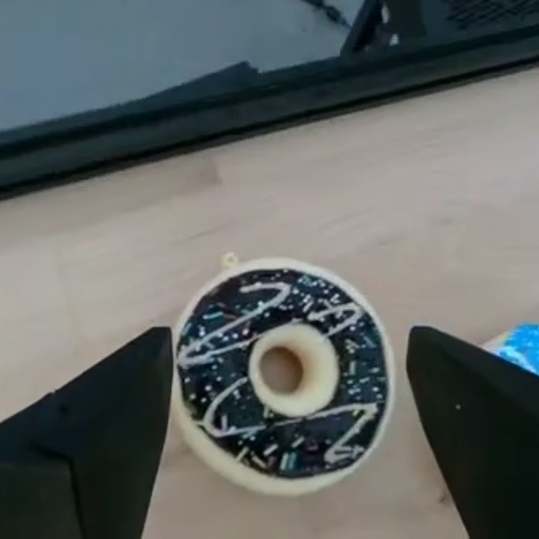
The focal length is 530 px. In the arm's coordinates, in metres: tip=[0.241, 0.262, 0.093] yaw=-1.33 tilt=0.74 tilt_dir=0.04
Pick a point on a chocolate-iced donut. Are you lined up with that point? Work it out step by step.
Chocolate-iced donut: pixel (282, 373)
Where the gripper would land if it went straight down: (239, 384)
Gap right in the image ≈ 0.018 m
Gap up in the image ≈ 0.006 m
Image right, in the arm's axes = (cos(yaw), sin(yaw)) = (cos(-1.33), sin(-1.33)) = (0.238, -0.971)
Image up, in the arm's axes = (-sin(yaw), cos(yaw)) = (0.971, 0.238)
Move = gap right · image right + gap up · image up = 0.018 · (0.238, -0.971) + 0.006 · (0.971, 0.238) = (0.010, -0.016) m
Target = tip + move = (0.241, 0.262) + (0.010, -0.016) = (0.251, 0.246) m
Distance to move = √(0.010² + (-0.016)²) = 0.019 m
Lined up (within 0.02 m)? 0.019 < 0.02, so yes
